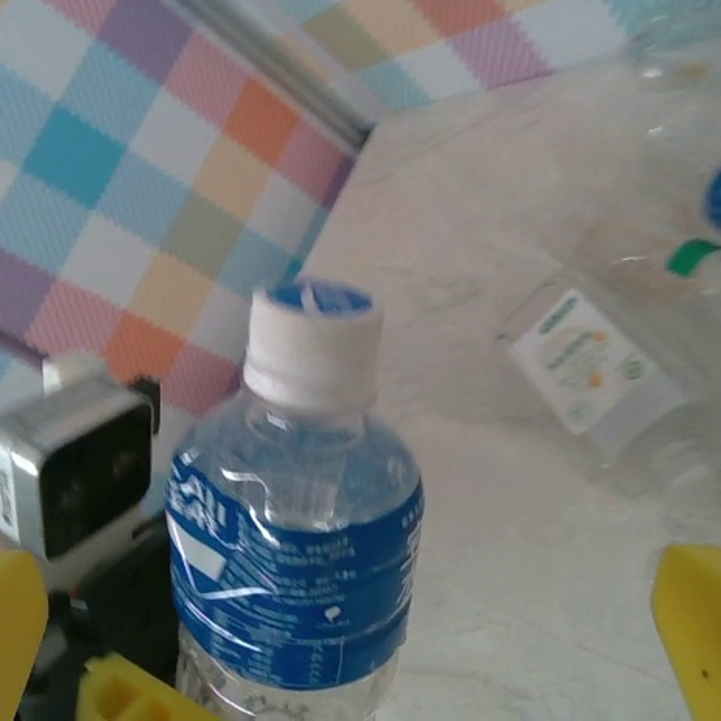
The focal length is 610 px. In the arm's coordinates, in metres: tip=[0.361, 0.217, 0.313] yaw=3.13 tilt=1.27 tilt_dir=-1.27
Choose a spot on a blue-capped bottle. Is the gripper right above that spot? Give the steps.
Blue-capped bottle: pixel (298, 494)
Spot straight below the gripper: right of the picture
Gap right in the picture ≈ -0.027 m
Gap up in the picture ≈ 0.028 m
Picture right, in the arm's axes = (cos(yaw), sin(yaw)) = (cos(3.13), sin(3.13)) = (-1.000, 0.012)
Picture up, in the arm's axes = (-sin(yaw), cos(yaw)) = (-0.012, -1.000)
Move = gap right · picture right + gap up · picture up = -0.027 · (-1.000, 0.012) + 0.028 · (-0.012, -1.000) = (0.027, -0.028) m
Goal = tip + move = (0.361, 0.217) + (0.027, -0.028) = (0.388, 0.189) m
Length of the move = √(0.027² + (-0.028)²) = 0.039 m
Lined up (within 0.02 m)? 0.039 ≥ 0.02, so no
